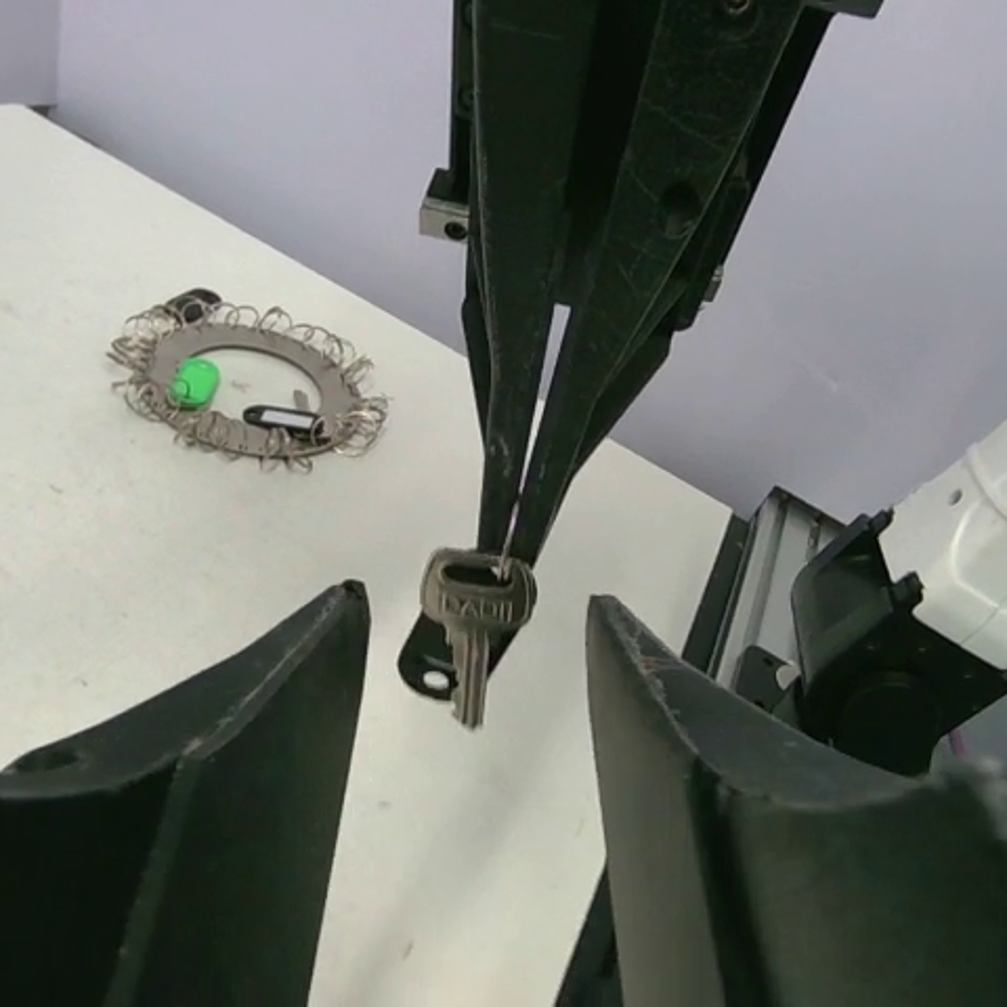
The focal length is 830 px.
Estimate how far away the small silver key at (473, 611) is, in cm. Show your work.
Real size ~ 3.2 cm
Opposite edges: (453, 699), (487, 554)
Size in pixels = sqrt((487 - 453)**2 + (699 - 554)**2) = 149 px
Distance from the camera = focal length * real size / size in pixels = 830 * 3.2 / 149 = 17.8 cm
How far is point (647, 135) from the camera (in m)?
0.15
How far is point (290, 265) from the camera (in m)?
0.66
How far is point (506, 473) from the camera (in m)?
0.17
